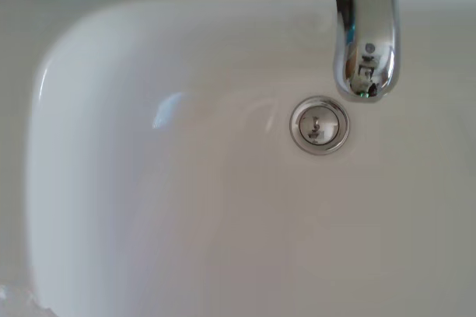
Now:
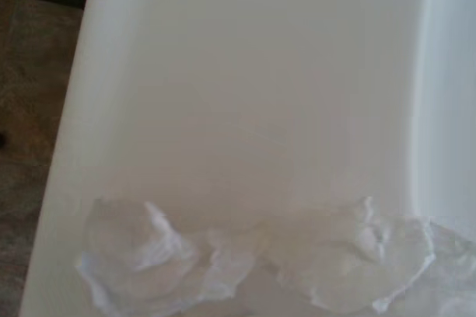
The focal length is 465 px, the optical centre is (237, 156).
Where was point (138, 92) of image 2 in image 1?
out of view
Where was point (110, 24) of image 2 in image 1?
out of view
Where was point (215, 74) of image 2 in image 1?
out of view
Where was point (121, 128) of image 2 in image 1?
out of view
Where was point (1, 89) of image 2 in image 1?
out of view
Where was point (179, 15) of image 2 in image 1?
out of view
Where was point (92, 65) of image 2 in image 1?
out of view
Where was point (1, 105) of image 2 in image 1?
out of view
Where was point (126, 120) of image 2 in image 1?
out of view
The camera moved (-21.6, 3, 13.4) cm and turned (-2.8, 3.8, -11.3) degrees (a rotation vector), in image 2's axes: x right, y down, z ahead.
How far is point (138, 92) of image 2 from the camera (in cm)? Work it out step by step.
Same point in image 1: out of view, so can't triangulate
Estimated depth ~ 16.1 cm
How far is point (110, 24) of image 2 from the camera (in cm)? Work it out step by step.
Same point in image 1: out of view, so can't triangulate
Estimated depth ~ 15.8 cm
